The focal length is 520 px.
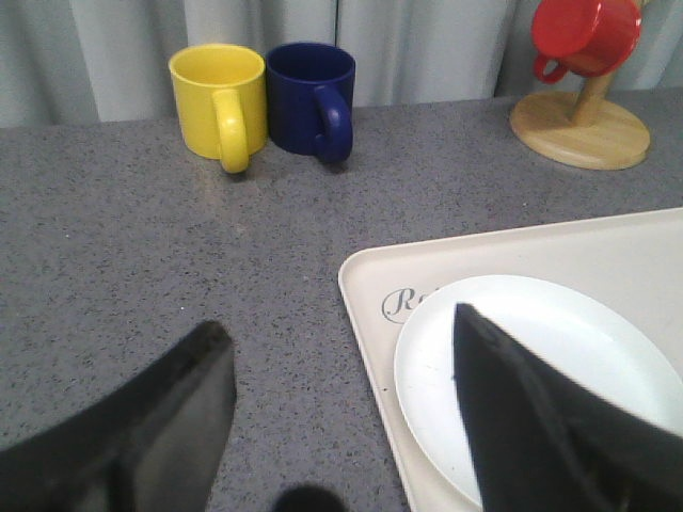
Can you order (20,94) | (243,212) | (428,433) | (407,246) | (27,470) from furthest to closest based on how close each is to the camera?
(20,94)
(243,212)
(407,246)
(428,433)
(27,470)

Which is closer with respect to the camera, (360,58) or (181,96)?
(181,96)

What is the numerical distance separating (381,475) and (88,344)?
0.698 ft

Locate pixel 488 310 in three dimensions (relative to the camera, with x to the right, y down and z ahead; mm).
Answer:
(108, 58, 388)

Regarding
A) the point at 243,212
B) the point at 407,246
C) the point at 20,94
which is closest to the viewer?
the point at 407,246

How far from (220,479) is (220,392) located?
0.225 meters

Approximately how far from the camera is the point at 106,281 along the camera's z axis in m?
0.400

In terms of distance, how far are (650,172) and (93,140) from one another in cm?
57.4

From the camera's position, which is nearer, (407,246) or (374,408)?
(374,408)

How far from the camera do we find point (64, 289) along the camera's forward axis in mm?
393

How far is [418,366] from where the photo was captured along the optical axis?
35.0cm

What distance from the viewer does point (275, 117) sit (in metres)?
0.524

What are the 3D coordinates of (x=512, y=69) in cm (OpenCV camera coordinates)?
(20.8, -19.9, 64.4)

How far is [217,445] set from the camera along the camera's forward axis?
10.4cm

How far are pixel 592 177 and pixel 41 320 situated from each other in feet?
1.661

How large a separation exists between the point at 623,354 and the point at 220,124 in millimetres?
363

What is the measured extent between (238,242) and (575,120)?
0.398 meters

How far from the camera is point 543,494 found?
0.081 metres

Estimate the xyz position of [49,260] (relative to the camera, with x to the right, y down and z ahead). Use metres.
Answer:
(-0.229, 0.022, 0.413)

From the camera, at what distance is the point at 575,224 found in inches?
17.97

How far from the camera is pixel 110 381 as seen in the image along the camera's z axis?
1.110 ft

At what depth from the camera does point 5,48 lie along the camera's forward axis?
50.8 cm

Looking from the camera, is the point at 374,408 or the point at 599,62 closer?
the point at 374,408
